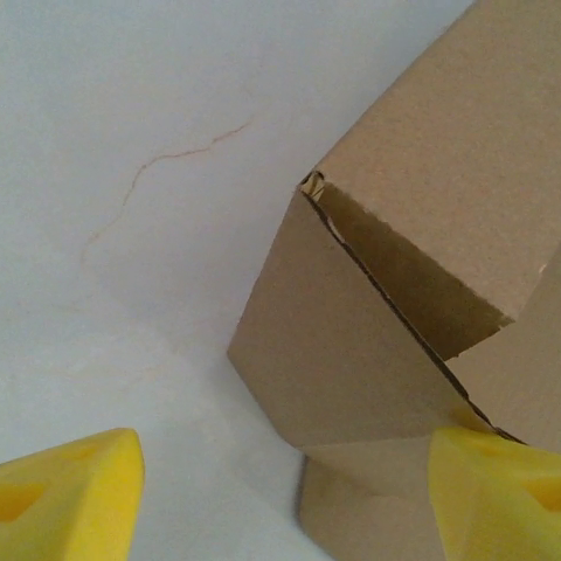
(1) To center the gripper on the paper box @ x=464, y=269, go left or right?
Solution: Going by the photo, right.
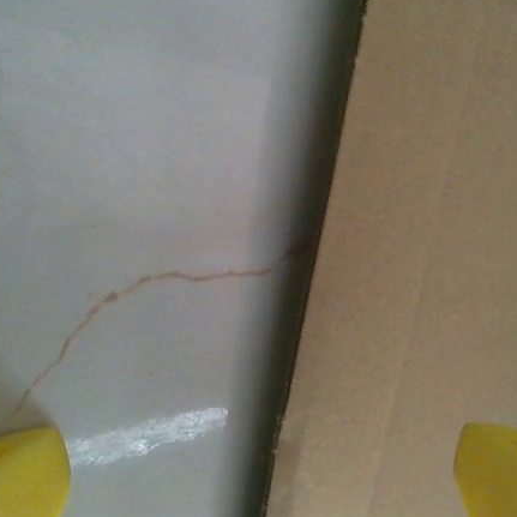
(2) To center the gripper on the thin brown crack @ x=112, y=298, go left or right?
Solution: Going by the photo, left.
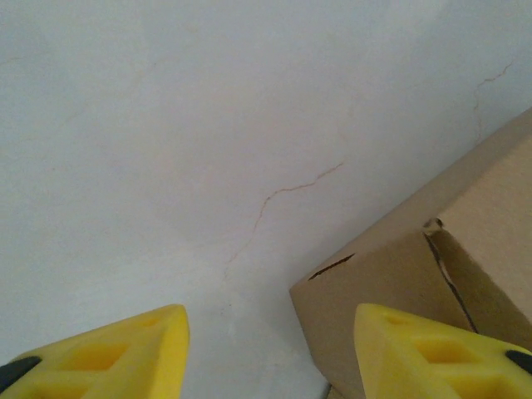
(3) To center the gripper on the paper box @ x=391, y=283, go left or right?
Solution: Going by the photo, right.
